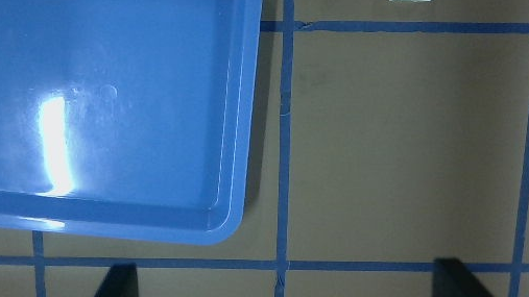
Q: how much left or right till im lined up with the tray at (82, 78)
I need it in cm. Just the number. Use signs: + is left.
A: 16.9
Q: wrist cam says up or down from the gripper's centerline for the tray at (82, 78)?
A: up
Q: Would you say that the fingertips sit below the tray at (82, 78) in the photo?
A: yes
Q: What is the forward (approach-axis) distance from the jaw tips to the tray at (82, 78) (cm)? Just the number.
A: 31.1
